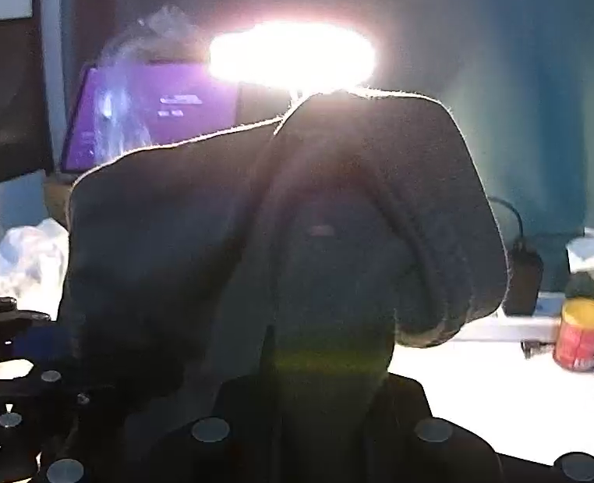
- camera range gap the point at x=322, y=206 over the point at x=249, y=474: 4 cm.
- farther target (the point at x=13, y=452, the point at x=571, y=52): The point at x=571, y=52.
- the point at x=440, y=258 camera range: 10 cm.
- the point at x=335, y=345 distance from viewpoint: 10 cm.
- distance camera to the point at x=323, y=482: 9 cm.
- dist the point at x=571, y=52 to the point at x=13, y=452: 49 cm.
- distance the point at x=322, y=206 to the point at x=440, y=258: 3 cm.
- the point at x=335, y=345–the point at x=323, y=482 distance: 3 cm.
